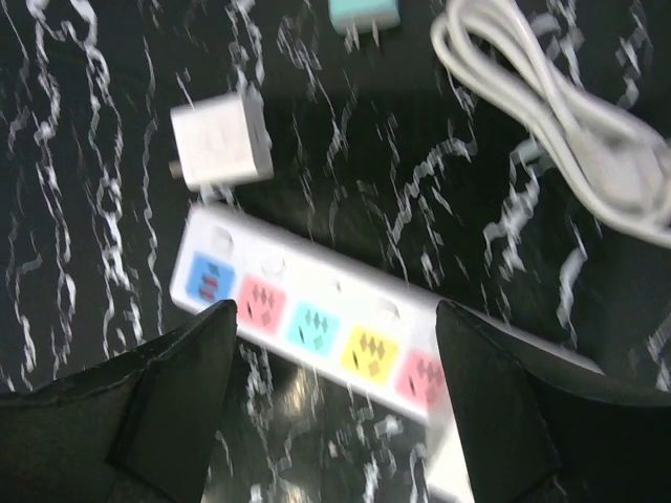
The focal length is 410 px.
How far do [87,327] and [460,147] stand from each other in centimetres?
35.5

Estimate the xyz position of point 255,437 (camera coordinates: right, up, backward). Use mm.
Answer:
(-72, -156, -350)

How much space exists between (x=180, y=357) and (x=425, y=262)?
0.709 feet

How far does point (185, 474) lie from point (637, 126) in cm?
27.2

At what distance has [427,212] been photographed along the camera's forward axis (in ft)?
0.927

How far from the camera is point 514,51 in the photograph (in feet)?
0.752

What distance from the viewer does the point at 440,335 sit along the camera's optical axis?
144mm

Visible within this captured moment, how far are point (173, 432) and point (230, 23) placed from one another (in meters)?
0.290

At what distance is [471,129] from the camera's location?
267mm

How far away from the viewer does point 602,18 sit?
239mm

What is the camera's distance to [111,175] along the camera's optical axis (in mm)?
338

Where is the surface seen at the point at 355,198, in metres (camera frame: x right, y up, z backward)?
(0.012, 0.041, -0.293)

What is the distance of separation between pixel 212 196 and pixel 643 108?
29.4cm

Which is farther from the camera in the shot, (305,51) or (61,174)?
(61,174)

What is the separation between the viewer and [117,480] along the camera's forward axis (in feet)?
0.233

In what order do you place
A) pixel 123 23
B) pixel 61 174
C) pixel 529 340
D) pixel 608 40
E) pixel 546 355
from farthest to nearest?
pixel 61 174, pixel 123 23, pixel 529 340, pixel 608 40, pixel 546 355

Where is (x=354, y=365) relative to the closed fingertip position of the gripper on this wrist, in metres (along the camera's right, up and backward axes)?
(0.012, -0.056, -0.134)

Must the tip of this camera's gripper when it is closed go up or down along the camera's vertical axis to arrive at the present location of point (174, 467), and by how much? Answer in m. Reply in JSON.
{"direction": "down", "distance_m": 0.029}

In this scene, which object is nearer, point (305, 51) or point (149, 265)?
point (305, 51)

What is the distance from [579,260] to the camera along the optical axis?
0.265 m

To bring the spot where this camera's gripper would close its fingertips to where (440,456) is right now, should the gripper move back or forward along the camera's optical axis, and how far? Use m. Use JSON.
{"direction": "forward", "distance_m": 0.085}

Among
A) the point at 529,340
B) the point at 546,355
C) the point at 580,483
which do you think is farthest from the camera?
the point at 529,340

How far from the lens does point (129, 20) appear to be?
31.0 cm

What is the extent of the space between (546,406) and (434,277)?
221 millimetres

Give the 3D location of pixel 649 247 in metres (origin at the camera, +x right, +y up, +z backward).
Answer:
(0.194, 0.005, -0.254)

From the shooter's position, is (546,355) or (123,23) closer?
(546,355)

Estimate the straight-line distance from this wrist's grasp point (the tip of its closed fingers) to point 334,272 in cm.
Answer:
12.6
